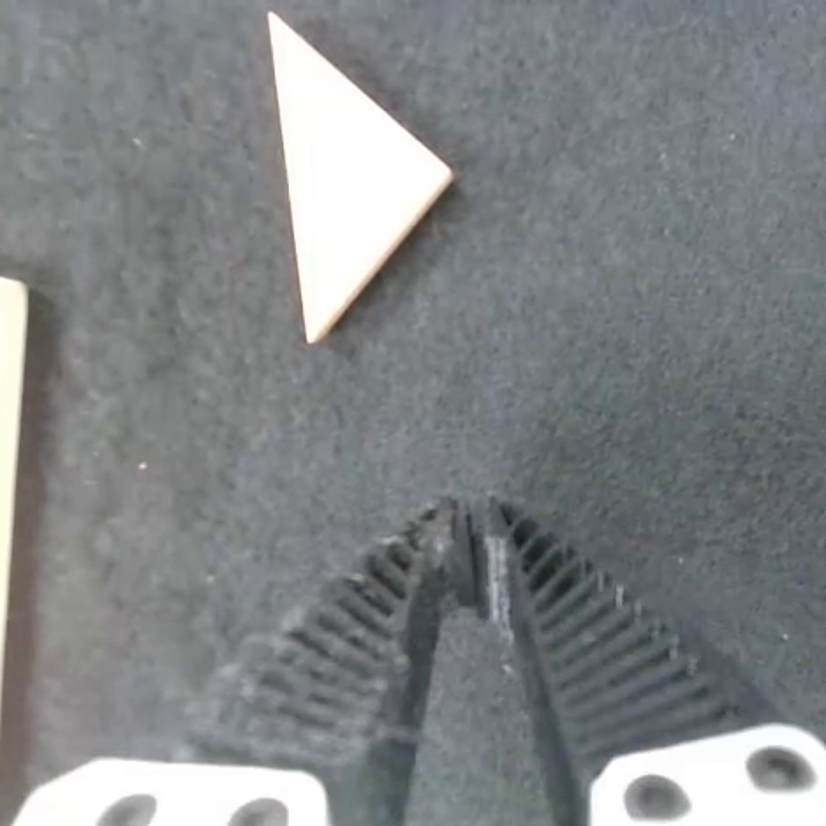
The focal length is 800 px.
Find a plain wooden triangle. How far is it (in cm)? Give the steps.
Position in the image: (346, 171)
Opposite edges: (288, 178), (440, 160)
Size in the image = sqrt((440 - 288)**2 + (178 - 160)**2) = 153 px
Real size ~ 2.3 cm
Distance from the camera = focal length * real size / size in the image = 800 * 2.3 / 153 = 12.0 cm
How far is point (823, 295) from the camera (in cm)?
13.4
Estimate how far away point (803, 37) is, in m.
0.128
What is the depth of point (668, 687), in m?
0.089
